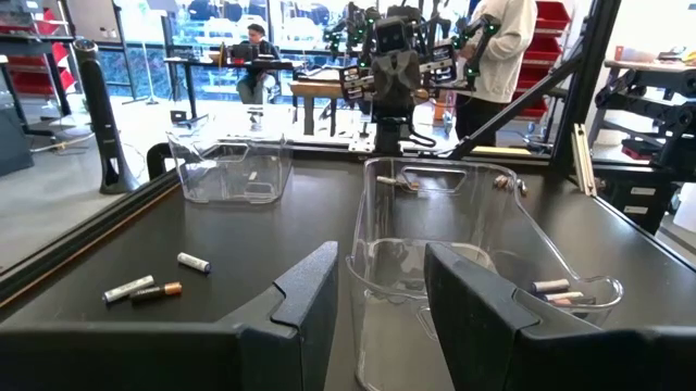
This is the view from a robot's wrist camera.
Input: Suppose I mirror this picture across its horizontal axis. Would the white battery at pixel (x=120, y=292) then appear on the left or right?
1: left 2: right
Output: 1
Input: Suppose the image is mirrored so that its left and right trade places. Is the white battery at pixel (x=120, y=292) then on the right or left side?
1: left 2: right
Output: 2
